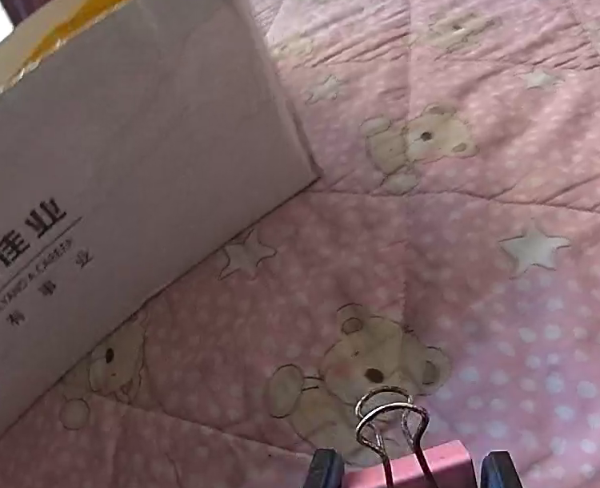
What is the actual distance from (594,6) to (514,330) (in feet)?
0.952

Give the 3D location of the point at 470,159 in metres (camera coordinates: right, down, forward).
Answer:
(0.077, -0.041, 0.219)

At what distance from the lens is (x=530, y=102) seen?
0.769 feet

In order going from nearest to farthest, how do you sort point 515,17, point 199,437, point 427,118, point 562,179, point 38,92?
point 38,92 → point 199,437 → point 562,179 → point 427,118 → point 515,17

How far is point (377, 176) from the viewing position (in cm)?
23.1

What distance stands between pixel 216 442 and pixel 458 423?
8.7 centimetres

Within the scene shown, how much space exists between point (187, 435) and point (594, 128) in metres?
0.231

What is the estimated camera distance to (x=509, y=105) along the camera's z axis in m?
0.237

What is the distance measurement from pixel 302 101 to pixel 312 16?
0.143 m

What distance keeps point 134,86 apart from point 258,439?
0.135 meters

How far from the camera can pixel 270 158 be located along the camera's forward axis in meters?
0.220

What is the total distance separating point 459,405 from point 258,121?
0.453 ft

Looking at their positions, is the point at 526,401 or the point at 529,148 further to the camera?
the point at 529,148

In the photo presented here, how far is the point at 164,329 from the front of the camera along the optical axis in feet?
0.708

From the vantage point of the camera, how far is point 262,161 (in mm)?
220

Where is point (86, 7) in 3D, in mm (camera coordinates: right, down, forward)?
(-170, -184, 322)

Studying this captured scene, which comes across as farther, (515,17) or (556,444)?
(515,17)

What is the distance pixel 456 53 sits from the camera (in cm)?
28.7

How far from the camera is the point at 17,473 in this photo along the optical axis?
7.77 inches

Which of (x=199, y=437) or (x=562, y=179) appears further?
(x=562, y=179)

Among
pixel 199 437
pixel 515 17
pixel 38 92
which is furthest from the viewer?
pixel 515 17

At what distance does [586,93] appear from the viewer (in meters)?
0.228

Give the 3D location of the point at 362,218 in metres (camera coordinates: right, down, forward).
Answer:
(0.027, -0.011, 0.216)
